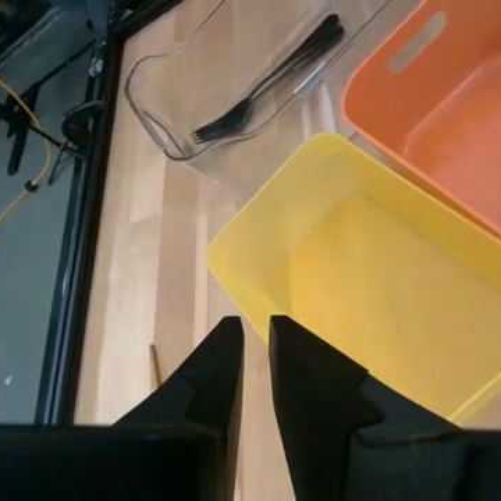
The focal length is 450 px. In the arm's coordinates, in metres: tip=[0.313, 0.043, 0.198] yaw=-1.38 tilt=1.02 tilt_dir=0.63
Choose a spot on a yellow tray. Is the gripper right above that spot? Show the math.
Yellow tray: pixel (348, 255)
Where the gripper would land: (437, 439)
Error right in the picture ≈ -0.031 m
Error up in the picture ≈ 0.131 m
Picture right, in the arm's axes = (cos(yaw), sin(yaw)) = (cos(-1.38), sin(-1.38)) = (0.190, -0.982)
Picture up, in the arm's axes = (-sin(yaw), cos(yaw)) = (0.982, 0.190)
Move = error right * picture right + error up * picture up = -0.031 * (0.190, -0.982) + 0.131 * (0.982, 0.190) = (0.123, 0.055) m
Target = tip + move = (0.313, 0.043) + (0.123, 0.055) = (0.436, 0.098) m
Distance to move = sqrt(0.123^2 + 0.055^2) = 0.135 m
Lined up (within 0.02 m)? 0.135 >= 0.02, so no
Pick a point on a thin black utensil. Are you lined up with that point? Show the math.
Thin black utensil: pixel (326, 35)
Where the gripper would land: (437, 439)
Error right in the picture ≈ -0.009 m
Error up in the picture ≈ 0.360 m
Picture right, in the arm's axes = (cos(yaw), sin(yaw)) = (cos(-1.38), sin(-1.38)) = (0.190, -0.982)
Picture up, in the arm's axes = (-sin(yaw), cos(yaw)) = (0.982, 0.190)
Move = error right * picture right + error up * picture up = -0.009 * (0.190, -0.982) + 0.360 * (0.982, 0.190) = (0.352, 0.077) m
Target = tip + move = (0.313, 0.043) + (0.352, 0.077) = (0.665, 0.120) m
Distance to move = sqrt(0.352^2 + 0.077^2) = 0.360 m
Lined up (within 0.02 m)? 0.360 >= 0.02, so no
